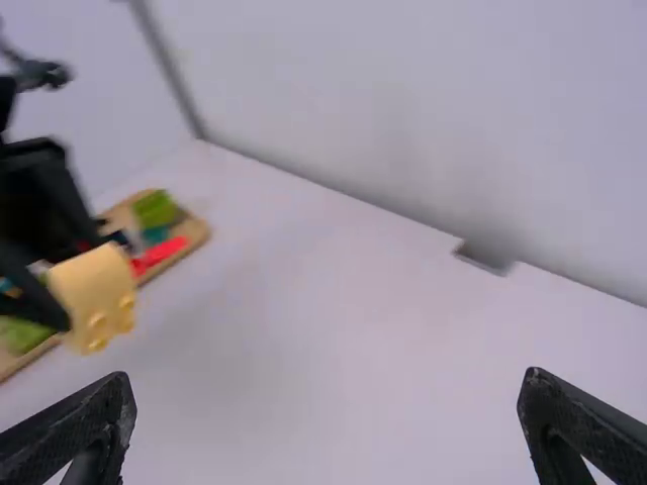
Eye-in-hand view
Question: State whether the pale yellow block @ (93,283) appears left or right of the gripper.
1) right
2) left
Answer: 2

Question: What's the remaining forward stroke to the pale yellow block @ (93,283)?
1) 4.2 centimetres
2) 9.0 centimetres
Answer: 2

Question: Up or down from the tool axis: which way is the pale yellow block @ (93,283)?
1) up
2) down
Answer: 2

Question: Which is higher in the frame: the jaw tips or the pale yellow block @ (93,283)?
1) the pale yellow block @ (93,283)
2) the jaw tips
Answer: 1

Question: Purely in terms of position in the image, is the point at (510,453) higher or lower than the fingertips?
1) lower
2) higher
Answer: 1

